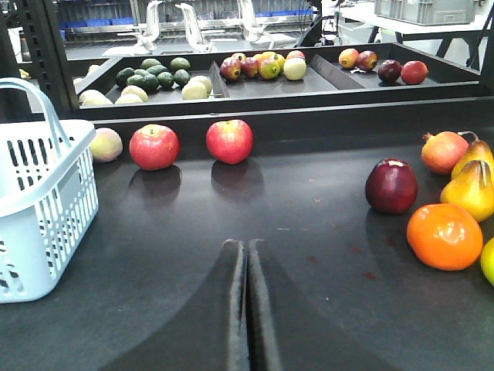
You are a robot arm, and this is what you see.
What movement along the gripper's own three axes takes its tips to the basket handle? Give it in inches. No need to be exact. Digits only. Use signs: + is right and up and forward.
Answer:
-10, 0, 14
